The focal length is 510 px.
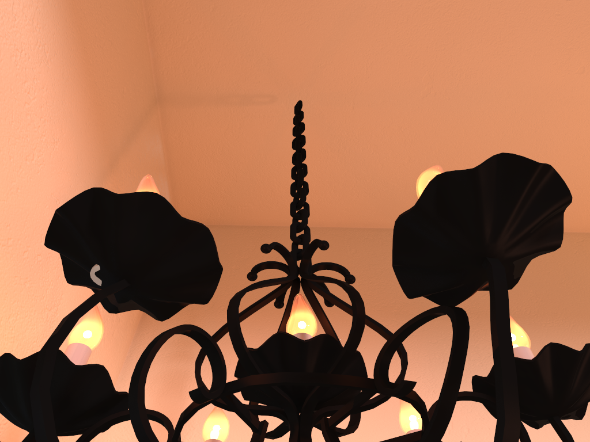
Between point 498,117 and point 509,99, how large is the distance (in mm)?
52

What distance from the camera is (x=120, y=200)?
369mm

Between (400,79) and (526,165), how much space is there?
977 millimetres

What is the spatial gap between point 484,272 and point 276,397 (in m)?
0.23

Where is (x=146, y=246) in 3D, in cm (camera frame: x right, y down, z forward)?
(-11, 0, 37)

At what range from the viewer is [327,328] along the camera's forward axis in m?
0.65

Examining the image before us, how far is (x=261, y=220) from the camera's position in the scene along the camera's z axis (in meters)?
1.52

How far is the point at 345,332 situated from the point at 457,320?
0.83m

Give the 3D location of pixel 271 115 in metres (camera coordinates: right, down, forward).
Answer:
(-0.06, -0.32, 1.32)

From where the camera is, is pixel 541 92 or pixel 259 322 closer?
pixel 259 322

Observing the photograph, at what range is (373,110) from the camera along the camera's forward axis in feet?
4.29

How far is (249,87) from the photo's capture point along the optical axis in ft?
4.17

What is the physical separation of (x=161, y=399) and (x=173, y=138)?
2.25 feet

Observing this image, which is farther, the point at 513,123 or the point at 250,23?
the point at 513,123

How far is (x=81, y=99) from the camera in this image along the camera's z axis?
826 mm

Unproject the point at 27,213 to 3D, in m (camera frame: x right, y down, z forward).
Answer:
(-0.35, -0.04, 0.66)

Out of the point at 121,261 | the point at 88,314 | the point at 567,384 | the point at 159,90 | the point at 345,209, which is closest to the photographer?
the point at 121,261

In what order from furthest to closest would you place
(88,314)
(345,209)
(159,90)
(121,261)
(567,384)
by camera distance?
(345,209) → (159,90) → (88,314) → (567,384) → (121,261)

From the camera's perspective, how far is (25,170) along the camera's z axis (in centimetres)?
65

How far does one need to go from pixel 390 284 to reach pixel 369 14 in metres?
0.65

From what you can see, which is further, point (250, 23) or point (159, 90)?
point (159, 90)

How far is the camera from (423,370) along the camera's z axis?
108 centimetres

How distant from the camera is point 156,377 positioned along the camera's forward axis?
1.05 meters
